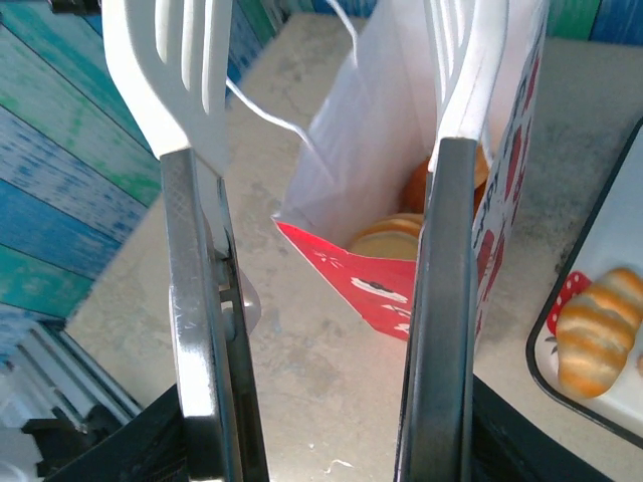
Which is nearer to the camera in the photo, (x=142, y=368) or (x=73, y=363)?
(x=142, y=368)

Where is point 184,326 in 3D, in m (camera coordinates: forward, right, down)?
(0.068, -0.024, 0.015)

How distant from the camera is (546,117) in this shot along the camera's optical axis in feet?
1.615

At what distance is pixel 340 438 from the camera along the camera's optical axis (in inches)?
16.46

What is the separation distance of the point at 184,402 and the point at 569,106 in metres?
0.571

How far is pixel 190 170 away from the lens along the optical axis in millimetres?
75

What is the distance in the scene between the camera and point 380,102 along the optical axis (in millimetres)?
324

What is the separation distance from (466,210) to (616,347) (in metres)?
0.371

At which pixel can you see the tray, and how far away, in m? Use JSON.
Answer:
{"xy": [618, 226], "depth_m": 0.407}

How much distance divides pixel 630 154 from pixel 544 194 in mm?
97

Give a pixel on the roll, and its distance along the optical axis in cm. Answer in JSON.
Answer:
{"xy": [593, 331], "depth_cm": 34.6}

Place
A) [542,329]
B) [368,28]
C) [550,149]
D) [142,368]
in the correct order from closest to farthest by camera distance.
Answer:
[368,28] < [542,329] < [550,149] < [142,368]

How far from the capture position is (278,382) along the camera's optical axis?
46.7 centimetres

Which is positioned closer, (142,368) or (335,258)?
(335,258)

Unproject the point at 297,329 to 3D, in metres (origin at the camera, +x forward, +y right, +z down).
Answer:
(0.487, -0.029, 0.112)

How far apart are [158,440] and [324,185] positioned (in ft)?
0.757

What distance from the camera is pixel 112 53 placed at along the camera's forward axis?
0.073 metres

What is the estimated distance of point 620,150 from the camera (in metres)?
0.445

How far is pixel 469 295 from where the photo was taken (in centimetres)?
6.4
